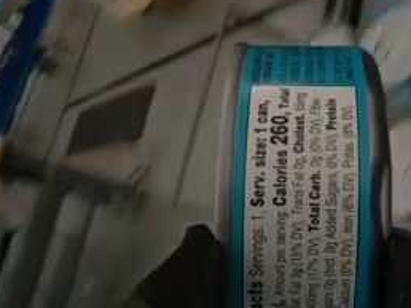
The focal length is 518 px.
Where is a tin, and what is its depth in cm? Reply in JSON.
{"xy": [306, 209], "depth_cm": 9.6}
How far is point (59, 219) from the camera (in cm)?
272.8
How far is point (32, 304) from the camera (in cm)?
261.0
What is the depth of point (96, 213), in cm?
303.2
